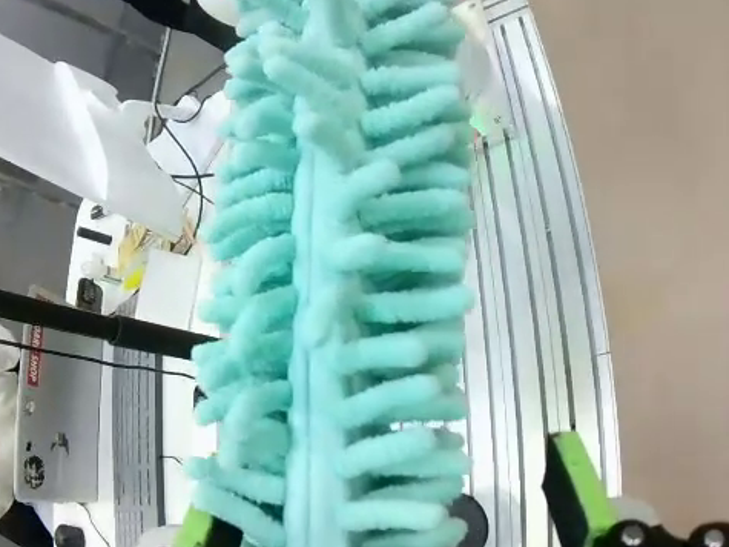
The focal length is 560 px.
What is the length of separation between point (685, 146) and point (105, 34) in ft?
10.818

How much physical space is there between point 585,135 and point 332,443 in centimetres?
38.0

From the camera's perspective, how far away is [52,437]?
0.733m

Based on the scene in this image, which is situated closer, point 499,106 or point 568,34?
point 568,34

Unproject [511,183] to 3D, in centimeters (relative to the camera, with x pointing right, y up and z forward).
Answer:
(16.7, 10.2, 61.5)

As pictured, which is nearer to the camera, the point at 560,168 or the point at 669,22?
the point at 669,22

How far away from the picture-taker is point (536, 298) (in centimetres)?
56.1

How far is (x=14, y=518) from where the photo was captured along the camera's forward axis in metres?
1.135

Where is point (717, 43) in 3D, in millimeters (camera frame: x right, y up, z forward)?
(277, 180, 349)

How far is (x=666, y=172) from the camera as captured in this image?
366mm

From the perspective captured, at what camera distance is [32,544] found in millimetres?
1187

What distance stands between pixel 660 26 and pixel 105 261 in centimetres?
95.6

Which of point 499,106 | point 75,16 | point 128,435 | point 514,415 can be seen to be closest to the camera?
point 514,415

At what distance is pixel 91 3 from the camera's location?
2775 millimetres

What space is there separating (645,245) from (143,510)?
28.36 inches

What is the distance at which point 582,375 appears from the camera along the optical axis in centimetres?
50.6

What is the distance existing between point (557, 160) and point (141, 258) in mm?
646

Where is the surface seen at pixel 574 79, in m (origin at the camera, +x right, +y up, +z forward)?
(0.179, 0.164, 0.433)

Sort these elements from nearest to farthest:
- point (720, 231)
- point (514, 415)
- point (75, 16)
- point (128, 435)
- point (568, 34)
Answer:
point (720, 231) < point (568, 34) < point (514, 415) < point (128, 435) < point (75, 16)

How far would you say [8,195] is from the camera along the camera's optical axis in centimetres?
224.7

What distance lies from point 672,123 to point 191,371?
636 millimetres

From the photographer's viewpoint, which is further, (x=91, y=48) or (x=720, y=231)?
(x=91, y=48)

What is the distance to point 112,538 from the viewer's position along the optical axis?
29.72 inches
